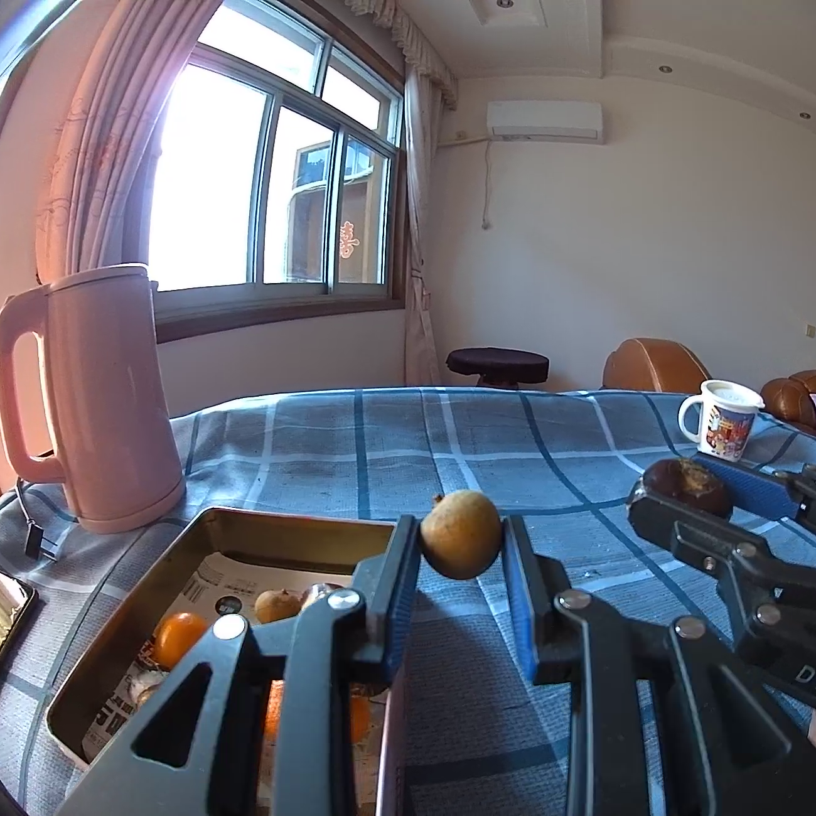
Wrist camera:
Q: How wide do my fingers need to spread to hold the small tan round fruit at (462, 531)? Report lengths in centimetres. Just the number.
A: 2.6
